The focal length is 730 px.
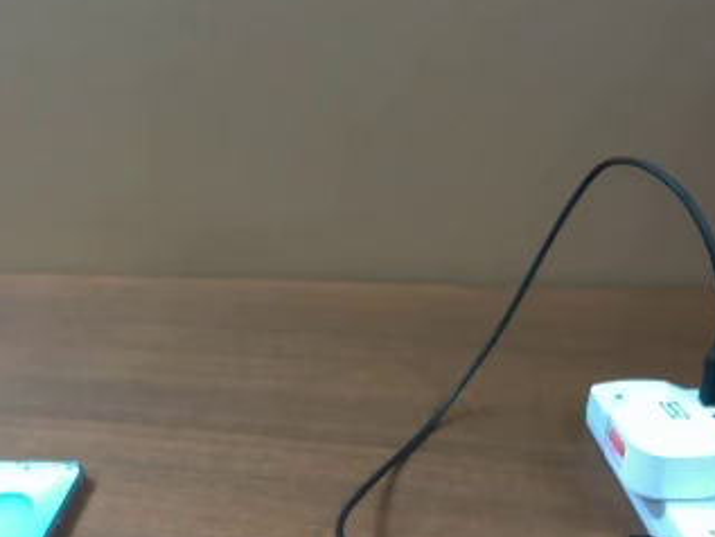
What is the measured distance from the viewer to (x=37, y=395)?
1.597 feet

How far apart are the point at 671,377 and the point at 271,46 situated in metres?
0.381

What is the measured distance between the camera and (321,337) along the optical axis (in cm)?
56.0

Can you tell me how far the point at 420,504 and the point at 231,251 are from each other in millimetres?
349

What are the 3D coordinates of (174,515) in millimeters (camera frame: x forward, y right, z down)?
(375, -97, 131)

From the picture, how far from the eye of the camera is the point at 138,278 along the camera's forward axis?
0.679m

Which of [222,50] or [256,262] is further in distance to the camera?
[256,262]

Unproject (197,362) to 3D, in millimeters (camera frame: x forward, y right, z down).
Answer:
(529, -119, 69)

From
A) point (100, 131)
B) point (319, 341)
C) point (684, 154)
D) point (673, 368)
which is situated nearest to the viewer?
point (673, 368)

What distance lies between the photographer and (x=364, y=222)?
64.5 cm

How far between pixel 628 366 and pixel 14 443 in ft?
1.337

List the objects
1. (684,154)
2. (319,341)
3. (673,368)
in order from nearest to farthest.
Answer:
(673,368)
(319,341)
(684,154)

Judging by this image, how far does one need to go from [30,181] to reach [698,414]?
1.895 feet

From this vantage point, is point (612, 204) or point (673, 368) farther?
point (612, 204)

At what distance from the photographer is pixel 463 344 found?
1.804 feet

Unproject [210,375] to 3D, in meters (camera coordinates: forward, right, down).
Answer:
(0.511, -0.105, 0.076)

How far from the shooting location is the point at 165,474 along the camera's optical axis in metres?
0.407

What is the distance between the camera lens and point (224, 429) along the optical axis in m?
0.448

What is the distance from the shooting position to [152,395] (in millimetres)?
486

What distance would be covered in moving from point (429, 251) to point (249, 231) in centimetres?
16.1

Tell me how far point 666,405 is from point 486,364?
167 mm

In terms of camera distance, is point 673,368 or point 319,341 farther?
point 319,341

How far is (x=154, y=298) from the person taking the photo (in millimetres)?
634
